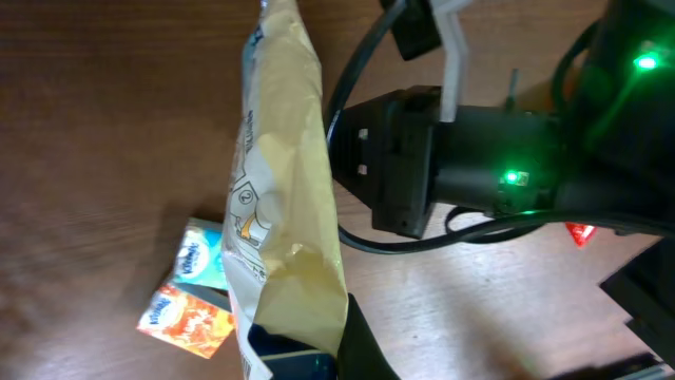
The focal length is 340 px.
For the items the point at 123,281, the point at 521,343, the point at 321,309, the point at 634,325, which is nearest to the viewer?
the point at 321,309

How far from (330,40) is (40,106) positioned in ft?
0.746

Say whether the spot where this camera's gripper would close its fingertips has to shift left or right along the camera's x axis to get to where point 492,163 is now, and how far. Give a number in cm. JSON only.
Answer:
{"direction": "right", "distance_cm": 7.6}

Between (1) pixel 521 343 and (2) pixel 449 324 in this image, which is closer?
(2) pixel 449 324

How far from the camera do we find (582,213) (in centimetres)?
15.6

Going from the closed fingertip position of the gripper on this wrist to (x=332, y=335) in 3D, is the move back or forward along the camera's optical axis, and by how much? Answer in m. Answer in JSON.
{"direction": "back", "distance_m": 0.024}

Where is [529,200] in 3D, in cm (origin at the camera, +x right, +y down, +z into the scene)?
(9.3, 0.5, 16.5)

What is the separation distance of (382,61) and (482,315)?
1.074 ft

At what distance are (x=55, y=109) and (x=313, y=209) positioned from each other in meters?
0.274

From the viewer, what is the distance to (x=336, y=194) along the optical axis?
330 mm

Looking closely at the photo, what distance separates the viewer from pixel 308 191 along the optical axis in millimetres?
87

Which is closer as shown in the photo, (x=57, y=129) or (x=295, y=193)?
(x=295, y=193)

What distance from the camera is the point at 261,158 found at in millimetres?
88

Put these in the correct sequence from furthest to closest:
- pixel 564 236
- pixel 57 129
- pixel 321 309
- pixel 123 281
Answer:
pixel 564 236, pixel 123 281, pixel 57 129, pixel 321 309

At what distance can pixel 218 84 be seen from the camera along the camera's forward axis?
27.8cm

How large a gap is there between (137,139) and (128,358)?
0.690 ft

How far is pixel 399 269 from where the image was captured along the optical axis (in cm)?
37.3

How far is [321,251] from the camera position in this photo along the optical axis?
0.083 metres

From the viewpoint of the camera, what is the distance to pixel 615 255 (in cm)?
45.6

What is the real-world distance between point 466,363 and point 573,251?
0.199 metres

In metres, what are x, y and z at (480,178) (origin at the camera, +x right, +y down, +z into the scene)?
(0.070, -0.006, 0.170)

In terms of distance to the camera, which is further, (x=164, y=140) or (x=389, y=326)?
(x=389, y=326)

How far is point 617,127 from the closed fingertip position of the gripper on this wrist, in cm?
11.8

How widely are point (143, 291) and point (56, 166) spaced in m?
0.127

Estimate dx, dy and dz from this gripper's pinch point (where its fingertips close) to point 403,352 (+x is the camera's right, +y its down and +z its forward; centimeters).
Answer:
(7.9, 16.0, 31.4)

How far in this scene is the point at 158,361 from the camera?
0.332m

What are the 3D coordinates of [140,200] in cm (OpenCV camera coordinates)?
(-16.7, 0.8, 28.7)
